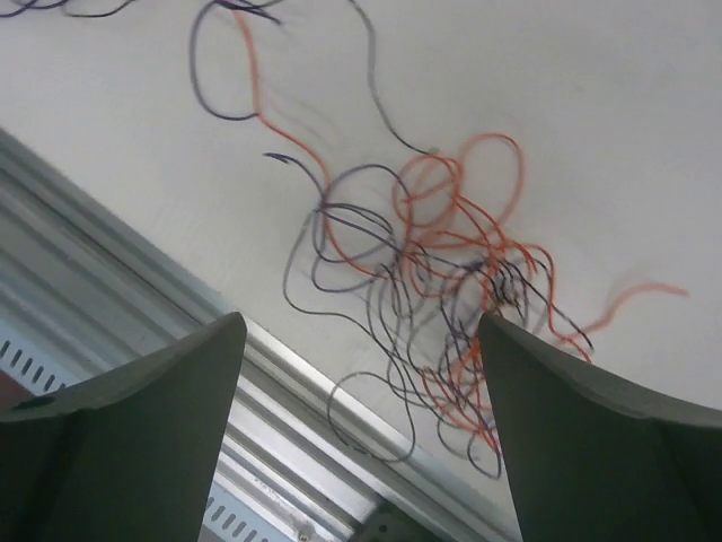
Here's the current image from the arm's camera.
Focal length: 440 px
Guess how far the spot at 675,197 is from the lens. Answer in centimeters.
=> Approximately 29.3 centimeters.
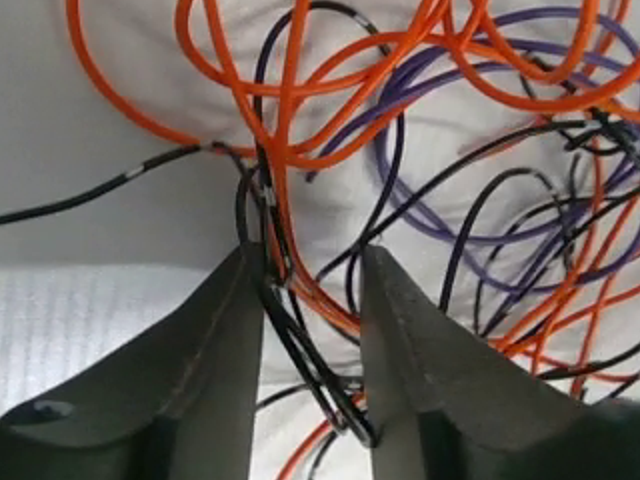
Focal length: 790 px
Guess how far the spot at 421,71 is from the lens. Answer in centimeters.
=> Approximately 14.2 centimeters.
